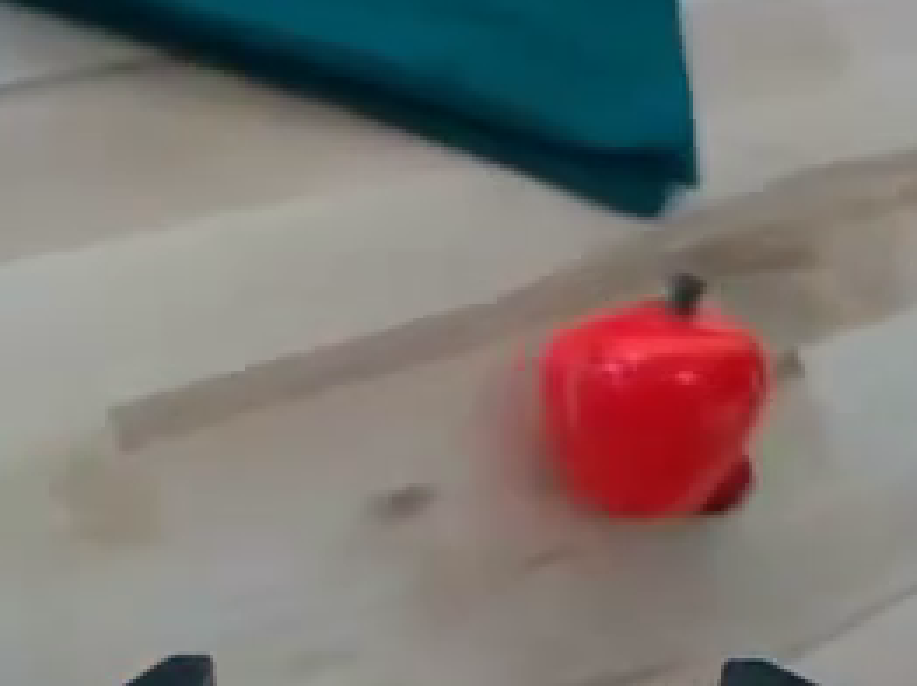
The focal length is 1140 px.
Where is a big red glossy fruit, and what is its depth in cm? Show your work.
Position in the image: (656, 372)
Edges: (544, 397), (764, 397)
Apparent size = 764 - 544 = 220 px
Real size ~ 5.7 cm
Depth = focal length * real size / apparent size = 1140 * 5.7 / 220 = 29.5 cm
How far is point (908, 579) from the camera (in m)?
0.36
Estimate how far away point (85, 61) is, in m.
0.31
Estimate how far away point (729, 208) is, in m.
0.38
